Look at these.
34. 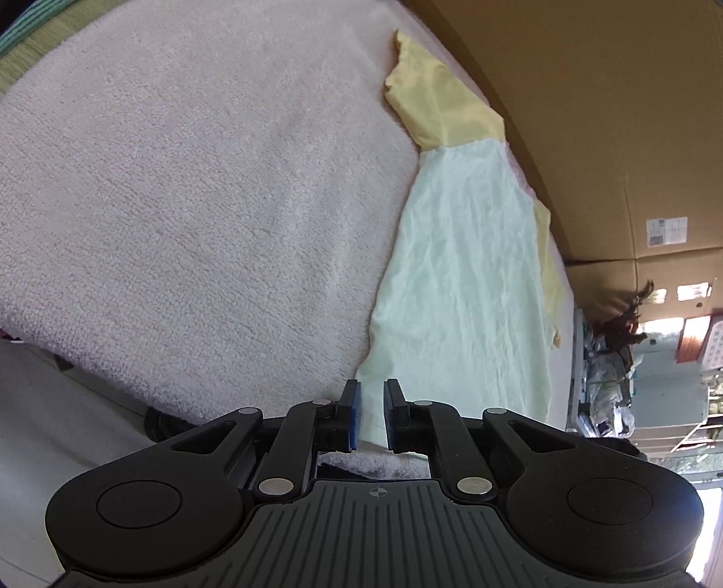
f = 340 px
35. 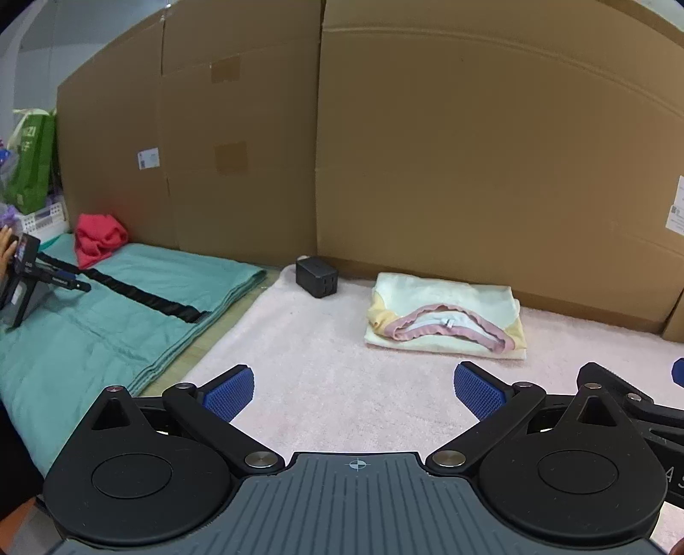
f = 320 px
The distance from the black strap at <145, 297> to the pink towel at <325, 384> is thirty-five centimetres.
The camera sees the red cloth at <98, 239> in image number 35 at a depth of fifty-nine centimetres.
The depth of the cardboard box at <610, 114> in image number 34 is thirty-two centimetres.
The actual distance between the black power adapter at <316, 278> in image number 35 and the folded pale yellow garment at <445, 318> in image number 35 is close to nineteen centimetres.
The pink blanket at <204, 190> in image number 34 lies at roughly fifteen centimetres from the camera.
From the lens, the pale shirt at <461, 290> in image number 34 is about thirty-one centimetres away.
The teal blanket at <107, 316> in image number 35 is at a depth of forty centimetres.
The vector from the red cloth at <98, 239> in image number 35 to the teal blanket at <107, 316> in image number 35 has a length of thirty-three centimetres.
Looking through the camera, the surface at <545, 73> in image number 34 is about thirty-two centimetres away.
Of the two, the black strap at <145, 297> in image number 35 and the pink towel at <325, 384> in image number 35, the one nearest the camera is the pink towel.
